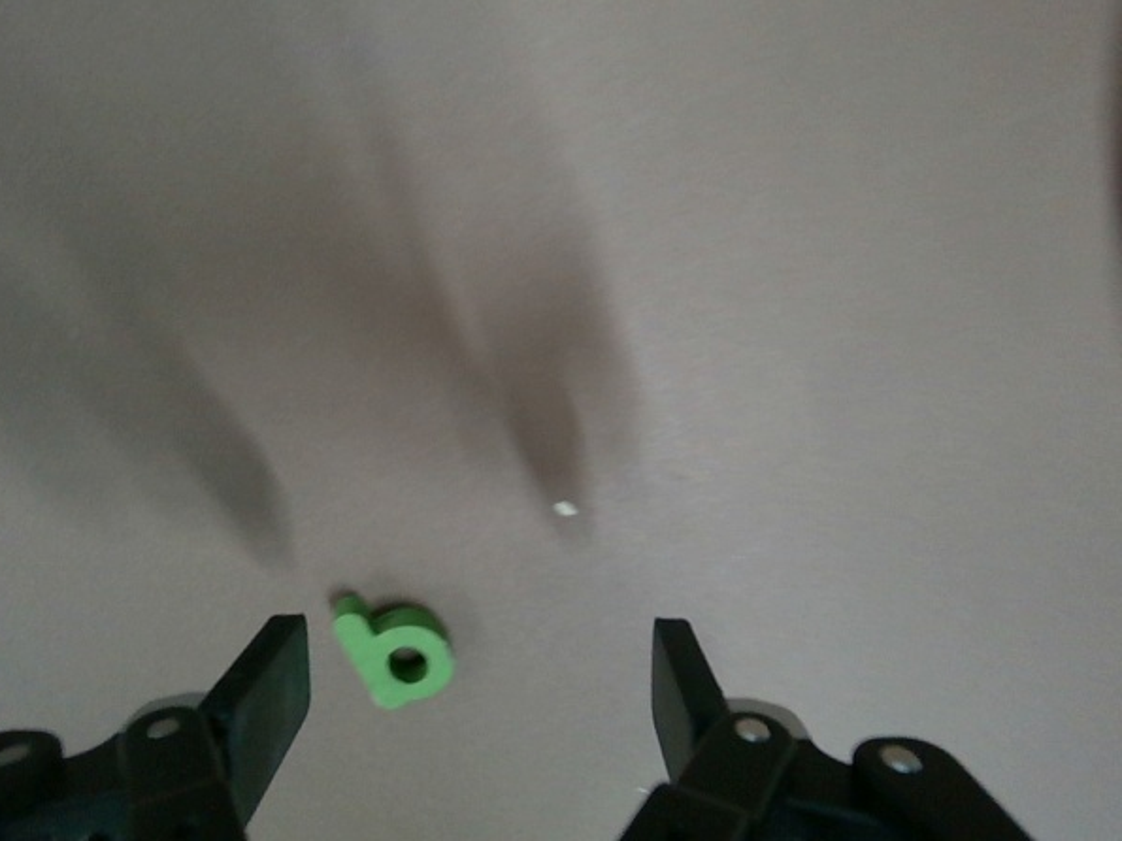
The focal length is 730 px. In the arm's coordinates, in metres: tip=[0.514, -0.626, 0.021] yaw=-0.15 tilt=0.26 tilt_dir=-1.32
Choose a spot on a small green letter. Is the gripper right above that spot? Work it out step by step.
Small green letter: at (398, 651)
Going straight down, the gripper lands at: (473, 599)
Offset right in the picture: about -0.020 m
Offset up in the picture: about -0.014 m
Picture right, in the arm's axes = (cos(yaw), sin(yaw)) = (cos(-0.15), sin(-0.15)) = (0.989, -0.149)
Picture up, in the arm's axes = (-sin(yaw), cos(yaw)) = (0.149, 0.989)
Move = offset right * picture right + offset up * picture up = -0.020 * (0.989, -0.149) + (-0.014) * (0.149, 0.989) = (-0.022, -0.011) m
Goal = tip + move = (0.514, -0.626) + (-0.022, -0.011) = (0.492, -0.637) m
Distance to move = sqrt((-0.022)^2 + (-0.011)^2) = 0.025 m
Lined up (within 0.02 m)? 0.025 >= 0.02, so no
